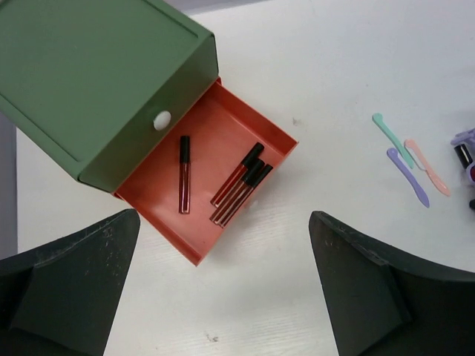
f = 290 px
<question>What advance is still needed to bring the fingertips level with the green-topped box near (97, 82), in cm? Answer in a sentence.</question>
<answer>The forward offset of the green-topped box from the gripper's fingertips along the gripper's pointing direction is 16.0 cm.</answer>
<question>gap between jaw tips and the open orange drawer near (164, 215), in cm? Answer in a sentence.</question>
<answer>The distance from the fingertips to the open orange drawer is 24.5 cm.</answer>
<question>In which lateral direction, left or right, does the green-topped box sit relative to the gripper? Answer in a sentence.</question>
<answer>With respect to the fingers, the green-topped box is located on the left.</answer>
